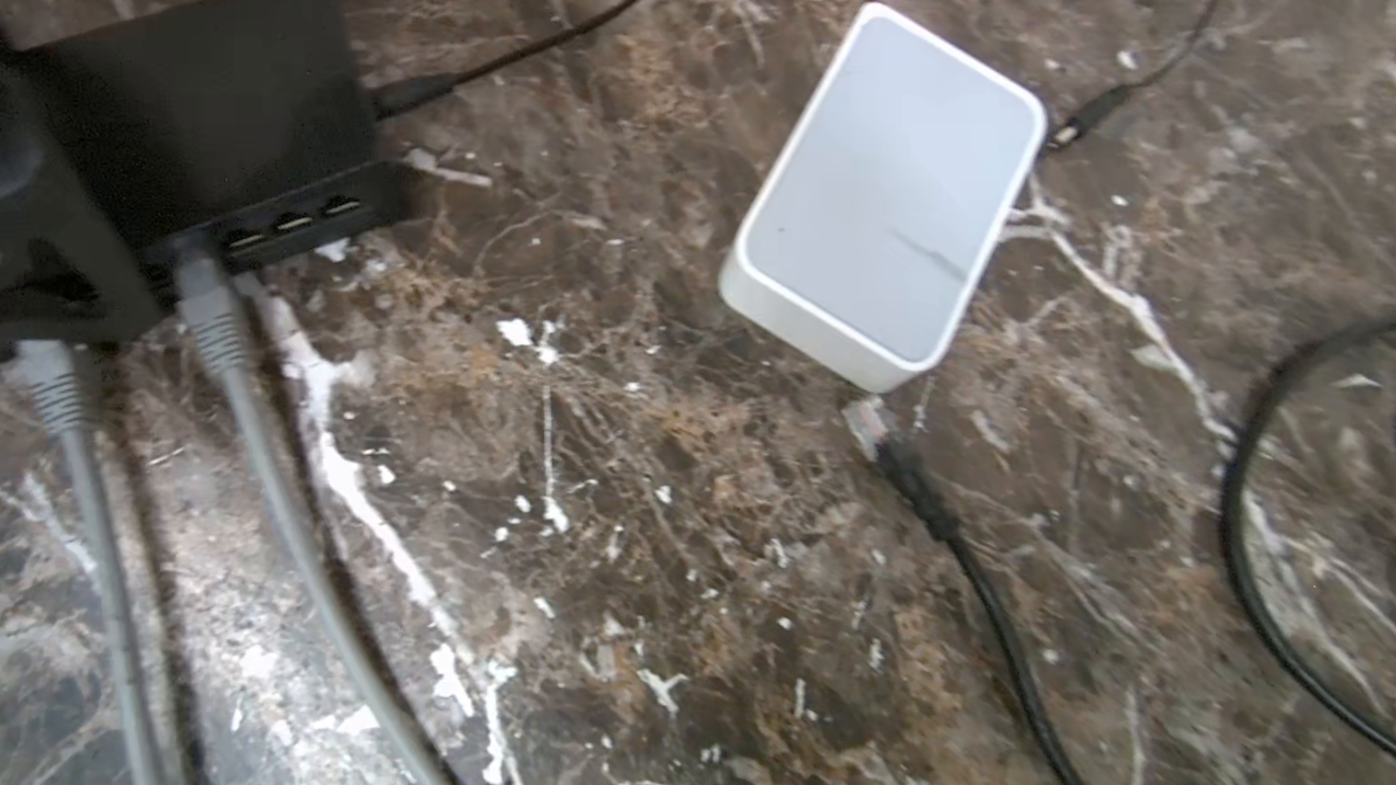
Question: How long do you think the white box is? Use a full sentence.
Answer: The span of the white box along its longest direction is 10.7 cm.

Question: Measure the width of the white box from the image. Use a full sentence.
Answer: The span of the white box from edge to edge is 7.1 cm.

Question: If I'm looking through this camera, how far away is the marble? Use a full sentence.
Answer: Measured from the camera, the marble is 18.7 cm away.

